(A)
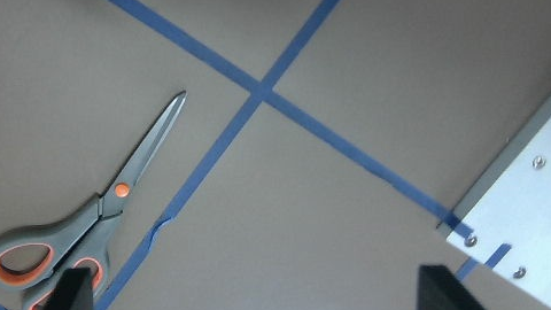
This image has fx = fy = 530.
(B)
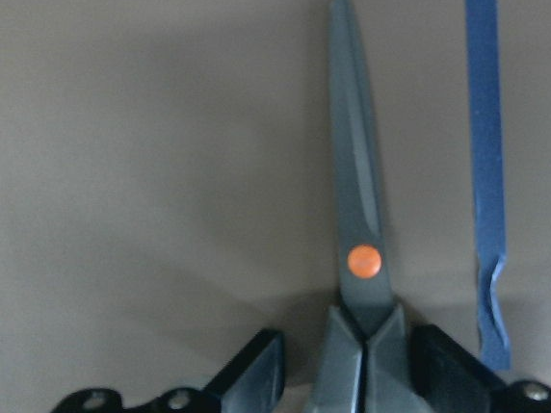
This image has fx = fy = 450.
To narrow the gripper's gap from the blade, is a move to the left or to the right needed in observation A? left
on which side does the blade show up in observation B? right
